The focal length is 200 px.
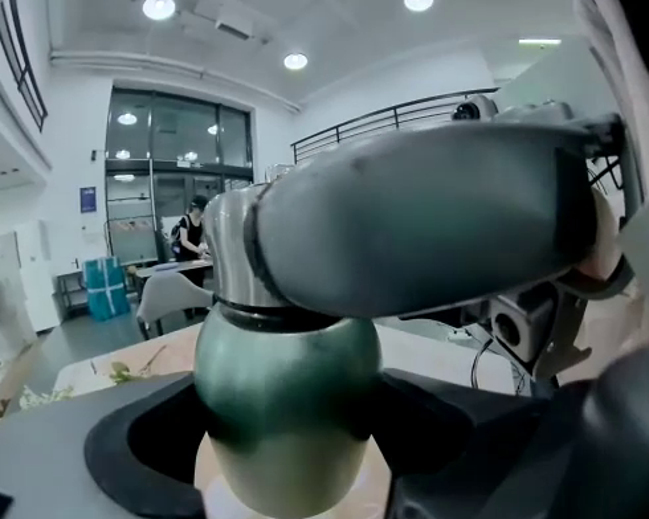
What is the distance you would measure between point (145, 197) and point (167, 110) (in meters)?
2.219

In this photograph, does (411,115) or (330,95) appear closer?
(411,115)

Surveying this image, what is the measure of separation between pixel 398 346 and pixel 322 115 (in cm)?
623.9

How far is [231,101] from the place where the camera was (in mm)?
4109

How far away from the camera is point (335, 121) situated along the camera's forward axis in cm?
482.5

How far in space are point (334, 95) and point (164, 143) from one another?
4412 mm

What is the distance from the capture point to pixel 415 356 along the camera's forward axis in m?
0.368

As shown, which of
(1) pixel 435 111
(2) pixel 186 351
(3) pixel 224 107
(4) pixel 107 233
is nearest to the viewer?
(2) pixel 186 351

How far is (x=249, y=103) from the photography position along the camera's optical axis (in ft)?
14.691

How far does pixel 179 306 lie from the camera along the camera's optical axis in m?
1.048

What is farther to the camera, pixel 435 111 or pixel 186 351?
pixel 435 111

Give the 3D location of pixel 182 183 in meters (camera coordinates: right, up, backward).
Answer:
(-3.079, 1.768, -3.615)

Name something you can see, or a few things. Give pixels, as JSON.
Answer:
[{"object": "green bottle", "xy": [286, 397]}]

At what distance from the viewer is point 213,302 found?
1.138 m

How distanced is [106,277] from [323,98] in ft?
21.216

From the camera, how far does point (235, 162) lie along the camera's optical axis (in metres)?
4.726

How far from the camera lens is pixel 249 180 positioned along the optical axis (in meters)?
5.077

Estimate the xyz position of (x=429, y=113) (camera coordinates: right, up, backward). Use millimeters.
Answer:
(2294, 3044, -3581)
